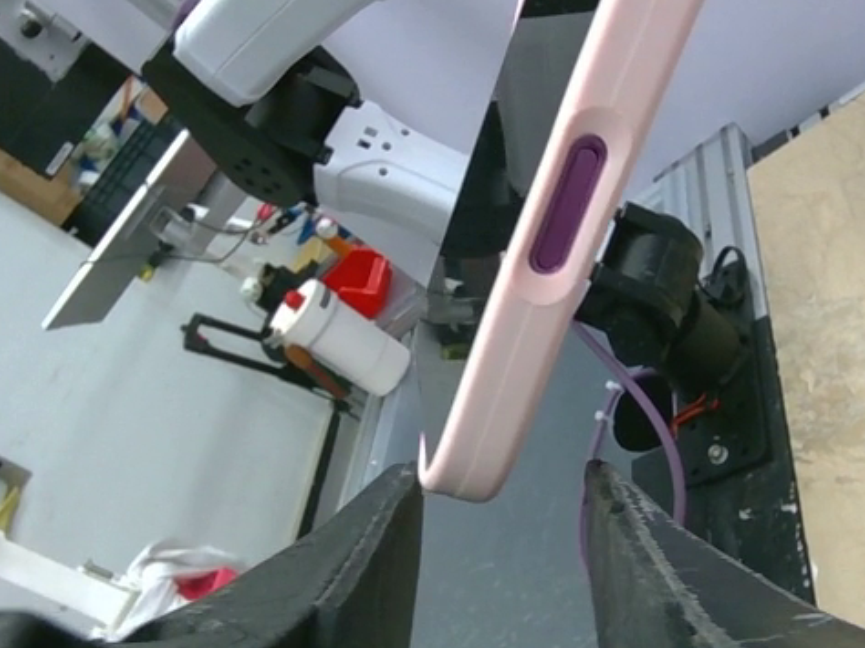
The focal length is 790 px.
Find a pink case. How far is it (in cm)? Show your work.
Position in the image: (521, 311)
Edge pixels: (532, 189), (608, 220)
Apparent size = sqrt((608 - 532)^2 + (220 - 189)^2) = 82 px
Real size ≈ 1.1 cm
Distance from the camera = focal length * real size / apparent size = 790 * 1.1 / 82 = 10.6 cm
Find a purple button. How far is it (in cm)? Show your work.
Position in the image: (584, 159)
Edge pixels: (541, 273), (595, 135)
Apparent size = sqrt((595 - 541)^2 + (273 - 135)^2) = 148 px
Real size ≈ 1.9 cm
Distance from the camera = focal length * real size / apparent size = 790 * 1.9 / 148 = 10.1 cm
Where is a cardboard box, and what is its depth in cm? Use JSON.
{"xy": [48, 196], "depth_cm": 276.9}
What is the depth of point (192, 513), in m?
2.703
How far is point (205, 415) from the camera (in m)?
2.884
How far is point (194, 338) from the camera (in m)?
2.149
